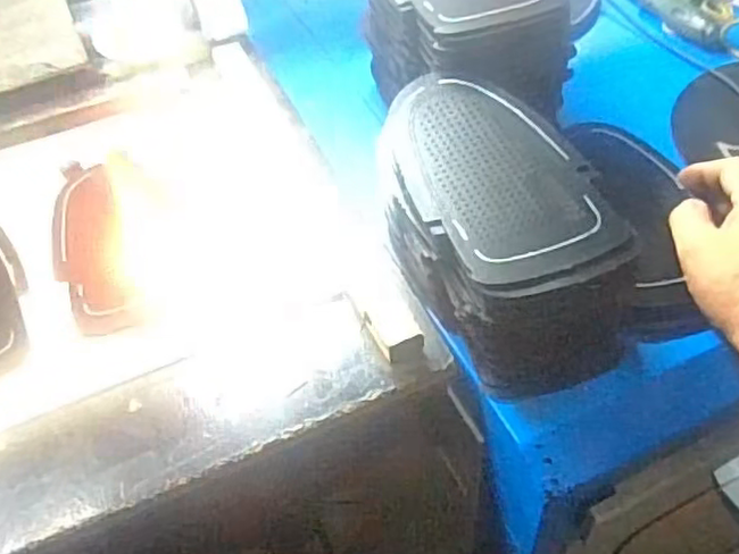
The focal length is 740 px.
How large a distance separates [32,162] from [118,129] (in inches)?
2.76

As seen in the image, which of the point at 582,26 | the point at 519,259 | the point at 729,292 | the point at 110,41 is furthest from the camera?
the point at 582,26

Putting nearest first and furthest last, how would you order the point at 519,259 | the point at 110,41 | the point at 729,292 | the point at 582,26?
the point at 519,259
the point at 729,292
the point at 110,41
the point at 582,26

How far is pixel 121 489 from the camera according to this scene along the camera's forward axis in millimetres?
390

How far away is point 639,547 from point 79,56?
0.93 meters

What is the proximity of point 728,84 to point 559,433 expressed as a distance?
0.35 metres

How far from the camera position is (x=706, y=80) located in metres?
0.60

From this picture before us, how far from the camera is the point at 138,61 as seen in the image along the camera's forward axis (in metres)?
0.61

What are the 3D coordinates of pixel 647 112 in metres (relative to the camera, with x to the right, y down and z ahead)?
(0.220, -0.130, 0.583)

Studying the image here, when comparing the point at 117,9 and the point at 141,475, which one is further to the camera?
the point at 117,9

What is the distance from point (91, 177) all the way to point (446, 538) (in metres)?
0.41

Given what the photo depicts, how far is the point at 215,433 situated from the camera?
1.329 ft

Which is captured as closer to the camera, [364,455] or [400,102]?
[400,102]

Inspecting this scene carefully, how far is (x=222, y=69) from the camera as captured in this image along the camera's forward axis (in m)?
0.63

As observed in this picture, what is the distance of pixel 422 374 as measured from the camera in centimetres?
42.0

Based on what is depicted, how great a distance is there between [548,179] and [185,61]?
34.7 cm

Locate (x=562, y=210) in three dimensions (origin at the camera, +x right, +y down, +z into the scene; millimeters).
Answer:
(105, -36, 403)

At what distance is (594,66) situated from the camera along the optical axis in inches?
24.87

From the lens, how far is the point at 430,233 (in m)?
0.41

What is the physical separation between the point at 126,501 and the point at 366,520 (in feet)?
0.97

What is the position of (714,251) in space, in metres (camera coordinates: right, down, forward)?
(0.207, -0.015, 0.441)

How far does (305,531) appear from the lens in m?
0.64

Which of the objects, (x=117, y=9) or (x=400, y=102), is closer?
(x=400, y=102)
